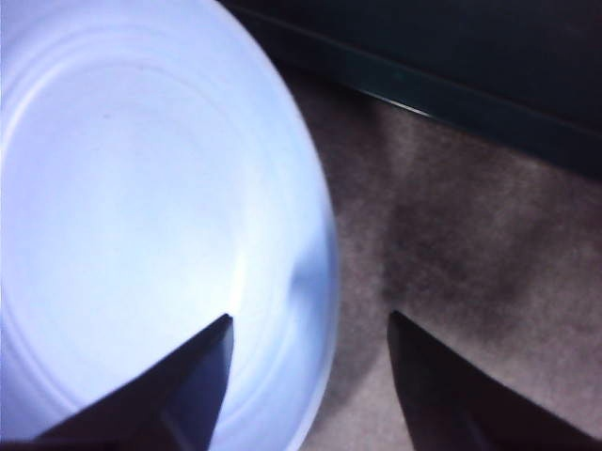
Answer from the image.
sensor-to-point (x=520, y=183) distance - 4.5 inches.
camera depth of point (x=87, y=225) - 6.7 inches.
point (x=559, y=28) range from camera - 4.1 inches.
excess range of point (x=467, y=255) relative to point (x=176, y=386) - 1.5 inches.
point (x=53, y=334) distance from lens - 7.3 inches.
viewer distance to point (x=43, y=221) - 7.1 inches.
